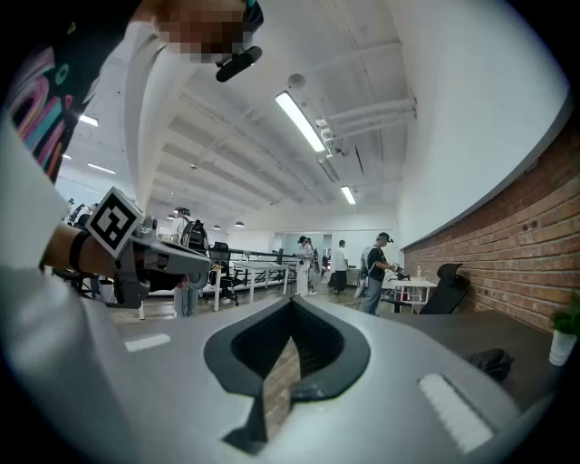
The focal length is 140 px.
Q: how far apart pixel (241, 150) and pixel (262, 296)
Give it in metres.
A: 3.50 m
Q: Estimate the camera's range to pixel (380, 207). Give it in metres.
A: 4.12 m
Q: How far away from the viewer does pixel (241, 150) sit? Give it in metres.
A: 3.00 m
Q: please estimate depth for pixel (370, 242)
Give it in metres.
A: 4.07 m
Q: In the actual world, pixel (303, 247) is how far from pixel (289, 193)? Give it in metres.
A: 2.37 m
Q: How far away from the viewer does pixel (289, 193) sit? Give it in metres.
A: 4.94 m
